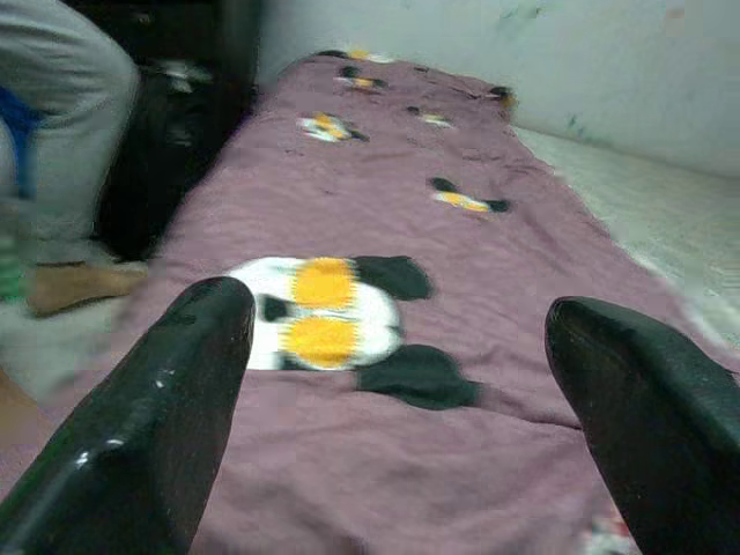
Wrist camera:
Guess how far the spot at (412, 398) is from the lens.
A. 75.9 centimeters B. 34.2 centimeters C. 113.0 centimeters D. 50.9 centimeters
B. 34.2 centimeters
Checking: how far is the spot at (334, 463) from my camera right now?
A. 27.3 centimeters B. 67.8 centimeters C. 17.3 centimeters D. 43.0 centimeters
A. 27.3 centimeters
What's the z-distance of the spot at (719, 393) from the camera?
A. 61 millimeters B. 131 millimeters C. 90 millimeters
A. 61 millimeters
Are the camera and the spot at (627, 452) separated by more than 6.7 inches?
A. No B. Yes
A. No
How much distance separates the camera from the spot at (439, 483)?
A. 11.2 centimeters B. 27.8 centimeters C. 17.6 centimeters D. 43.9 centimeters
B. 27.8 centimeters
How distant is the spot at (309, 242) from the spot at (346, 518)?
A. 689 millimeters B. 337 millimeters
B. 337 millimeters
